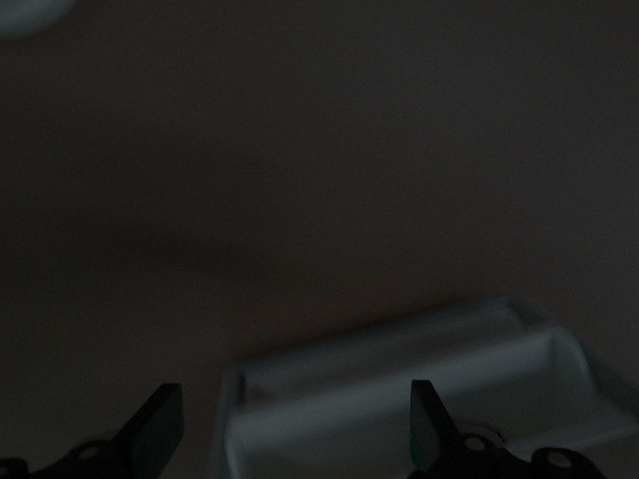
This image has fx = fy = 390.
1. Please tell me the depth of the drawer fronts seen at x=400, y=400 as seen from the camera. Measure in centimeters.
28.5
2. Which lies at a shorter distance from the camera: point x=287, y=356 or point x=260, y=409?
point x=260, y=409
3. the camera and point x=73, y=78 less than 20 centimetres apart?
Nope
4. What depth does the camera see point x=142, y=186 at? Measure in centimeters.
29.4
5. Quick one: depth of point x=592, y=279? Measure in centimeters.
38.0
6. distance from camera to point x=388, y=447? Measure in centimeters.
30.0
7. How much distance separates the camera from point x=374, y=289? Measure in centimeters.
35.5
